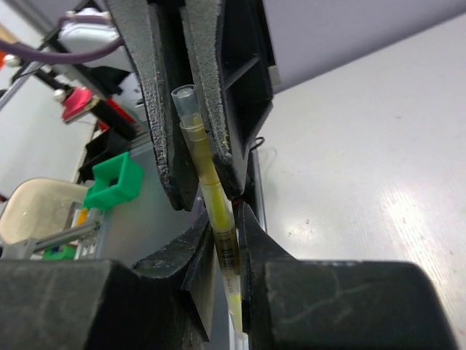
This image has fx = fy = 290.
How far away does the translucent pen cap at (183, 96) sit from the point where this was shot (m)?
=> Its depth is about 0.082 m.
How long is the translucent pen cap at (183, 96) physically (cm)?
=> Probably 1.2 cm.
